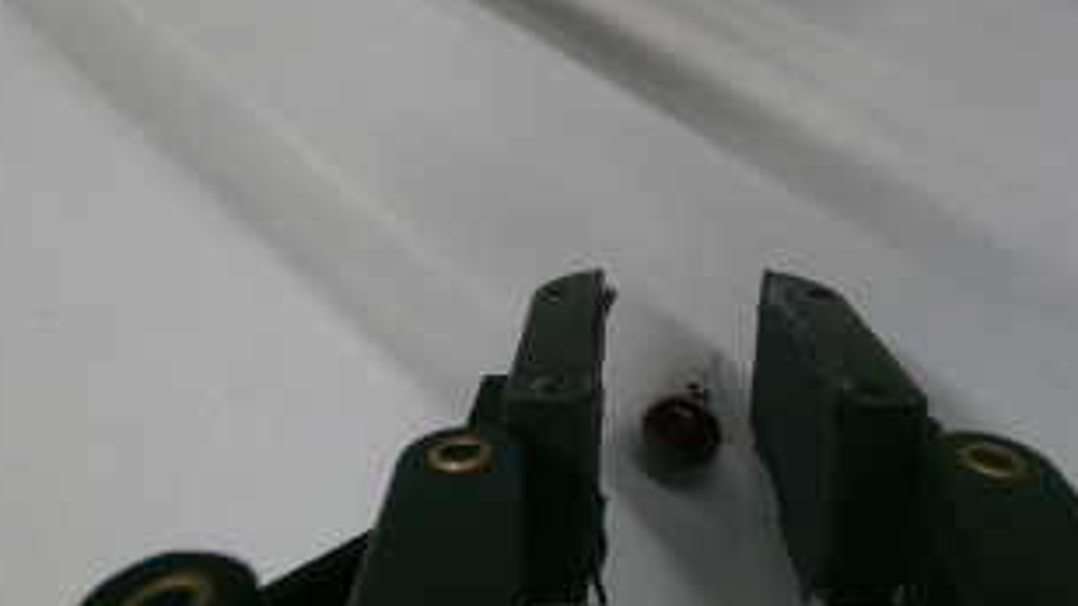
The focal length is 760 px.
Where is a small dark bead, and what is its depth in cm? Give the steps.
Position in the image: (680, 425)
Edges: (642, 432), (719, 432)
Size in the image = 719 - 642 = 77 px
Real size ~ 1.1 cm
Distance from the camera = focal length * real size / size in the image = 760 * 1.1 / 77 = 10.9 cm
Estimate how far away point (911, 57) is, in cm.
14.4
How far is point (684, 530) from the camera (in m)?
0.11
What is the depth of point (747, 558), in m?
0.10
